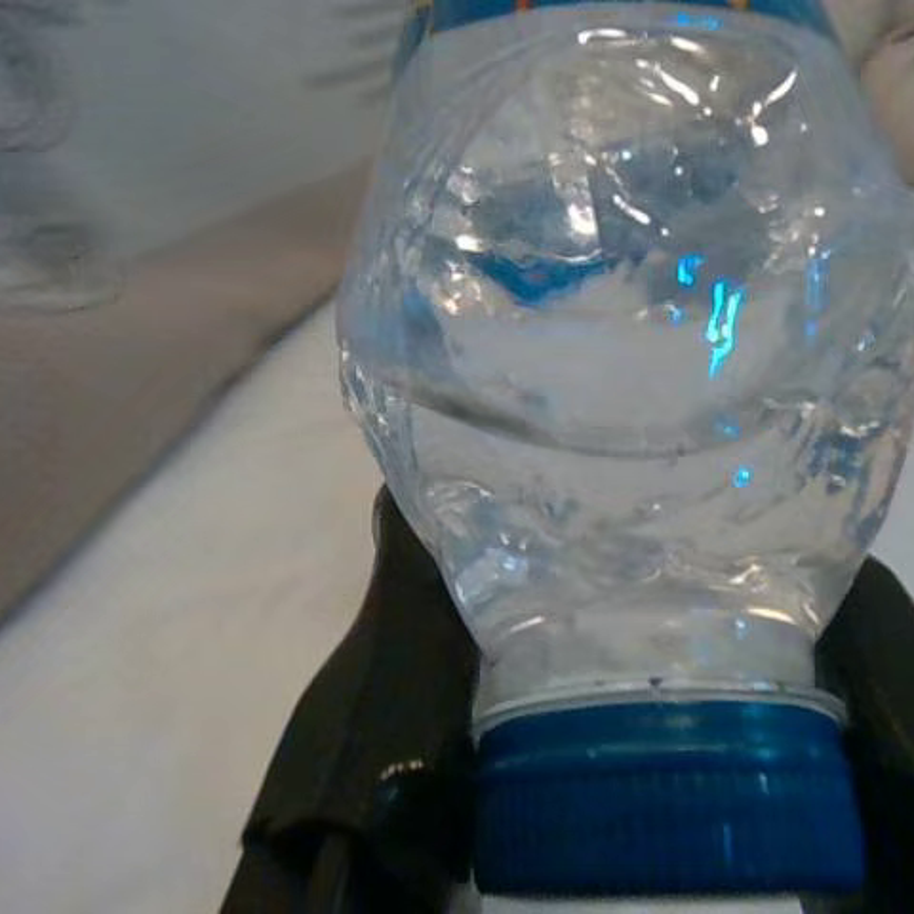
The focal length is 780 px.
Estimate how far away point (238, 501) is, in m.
0.32
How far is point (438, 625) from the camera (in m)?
0.07
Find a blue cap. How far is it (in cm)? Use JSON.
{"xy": [583, 772], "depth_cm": 5.7}
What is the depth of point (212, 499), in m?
0.32
